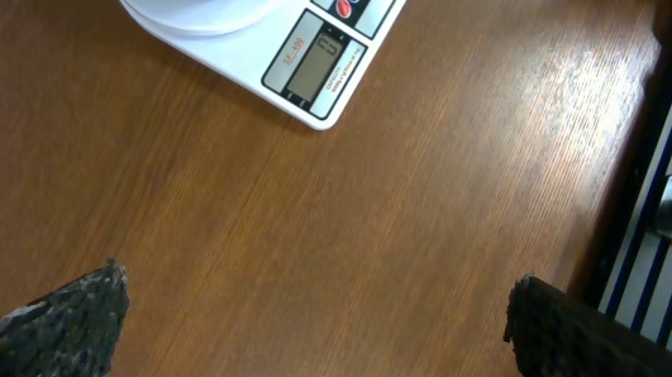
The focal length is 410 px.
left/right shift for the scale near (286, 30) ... left: 2.8 centimetres
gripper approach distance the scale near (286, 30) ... 24.0 centimetres
